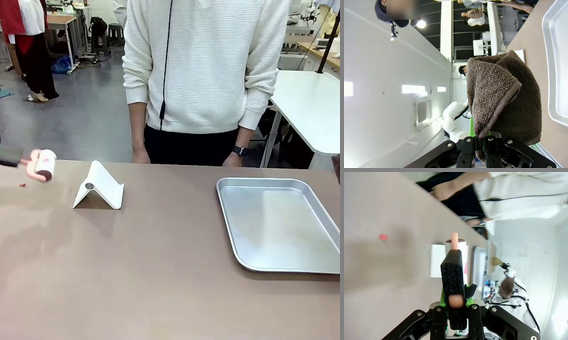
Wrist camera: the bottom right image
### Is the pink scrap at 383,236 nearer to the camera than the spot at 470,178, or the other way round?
pink scrap at 383,236

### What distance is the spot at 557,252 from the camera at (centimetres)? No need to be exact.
297

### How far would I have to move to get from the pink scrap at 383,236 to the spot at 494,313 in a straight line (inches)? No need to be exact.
9

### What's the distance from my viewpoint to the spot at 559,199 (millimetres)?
411

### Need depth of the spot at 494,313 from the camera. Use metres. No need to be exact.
0.10

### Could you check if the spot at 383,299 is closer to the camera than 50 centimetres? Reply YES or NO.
YES.

